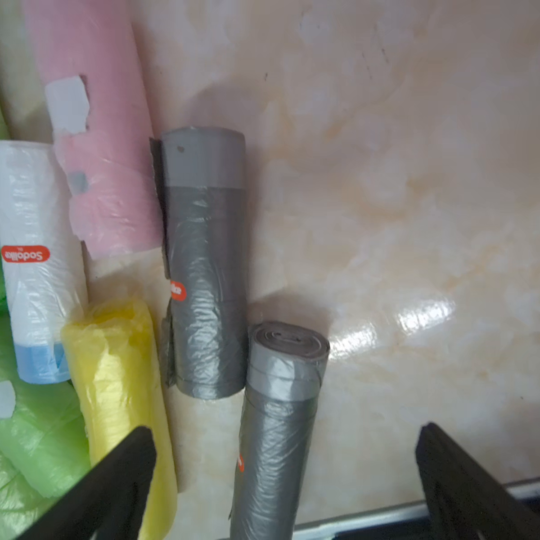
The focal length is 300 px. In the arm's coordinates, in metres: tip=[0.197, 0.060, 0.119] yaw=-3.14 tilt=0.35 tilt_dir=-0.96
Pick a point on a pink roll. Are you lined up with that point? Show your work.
Pink roll: at (81, 36)
Where the gripper would land: (316, 321)
Offset right in the picture ~ -0.110 m
Offset up in the picture ~ 0.143 m
Picture right, in the arm's axes = (cos(yaw), sin(yaw)) = (cos(-3.14), sin(-3.14)) = (-1.000, -0.002)
Picture up, in the arm's axes = (-sin(yaw), cos(yaw)) = (0.002, -1.000)
Move = offset right * picture right + offset up * picture up = -0.110 * (-1.000, -0.002) + 0.143 * (0.002, -1.000) = (0.110, -0.143) m
Target = tip + move = (0.197, 0.060) + (0.110, -0.143) = (0.307, -0.083) m
Distance to move = sqrt(0.110**2 + (-0.143)**2) = 0.180 m
Lined up (within 0.02 m)? 0.180 >= 0.02, so no
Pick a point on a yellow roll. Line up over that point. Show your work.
Yellow roll: at (111, 355)
Where the gripper would land: (316, 321)
Offset right in the picture ~ -0.120 m
Offset up in the picture ~ -0.014 m
Picture right, in the arm's axes = (cos(yaw), sin(yaw)) = (cos(-3.14), sin(-3.14)) = (-1.000, -0.002)
Picture up, in the arm's axes = (-sin(yaw), cos(yaw)) = (0.002, -1.000)
Move = offset right * picture right + offset up * picture up = -0.120 * (-1.000, -0.002) + (-0.014) * (0.002, -1.000) = (0.120, 0.014) m
Target = tip + move = (0.197, 0.060) + (0.120, 0.014) = (0.317, 0.074) m
Distance to move = sqrt(0.120**2 + 0.014**2) = 0.121 m
Lined up before the move (within 0.02 m)? 0.121 >= 0.02, so no
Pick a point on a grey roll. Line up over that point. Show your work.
Grey roll: at (288, 357)
Where the gripper would land: (316, 321)
Offset right in the picture ~ -0.012 m
Offset up in the picture ~ -0.008 m
Picture right, in the arm's axes = (cos(yaw), sin(yaw)) = (cos(-3.14), sin(-3.14)) = (-1.000, -0.002)
Picture up, in the arm's axes = (-sin(yaw), cos(yaw)) = (0.002, -1.000)
Move = offset right * picture right + offset up * picture up = -0.012 * (-1.000, -0.002) + (-0.008) * (0.002, -1.000) = (0.012, 0.008) m
Target = tip + move = (0.197, 0.060) + (0.012, 0.008) = (0.209, 0.068) m
Distance to move = sqrt(0.012**2 + 0.008**2) = 0.014 m
Lined up before the move (within 0.02 m)? 0.014 < 0.02, so yes
